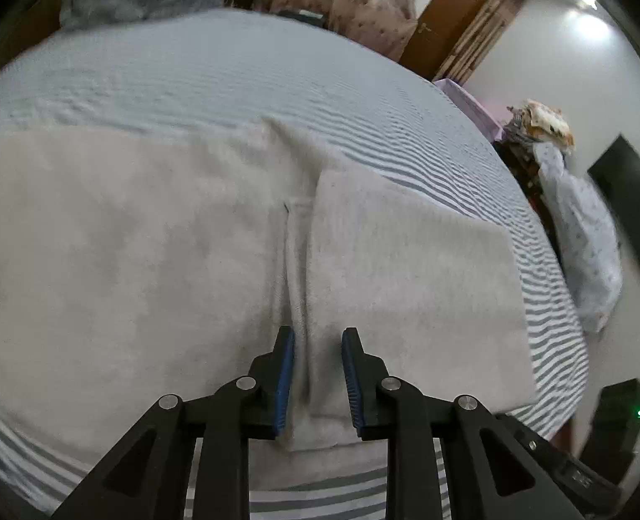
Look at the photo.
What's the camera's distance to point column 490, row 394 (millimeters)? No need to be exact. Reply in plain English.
Roughly 149mm.
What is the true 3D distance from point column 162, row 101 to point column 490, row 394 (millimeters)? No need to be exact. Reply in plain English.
407mm or so.
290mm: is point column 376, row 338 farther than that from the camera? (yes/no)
no
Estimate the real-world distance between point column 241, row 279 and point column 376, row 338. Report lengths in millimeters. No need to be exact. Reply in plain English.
It's about 84mm.
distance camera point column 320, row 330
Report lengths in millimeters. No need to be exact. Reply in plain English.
Approximately 127mm.
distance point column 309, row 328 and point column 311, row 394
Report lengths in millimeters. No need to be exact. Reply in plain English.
Around 34mm, point to point.
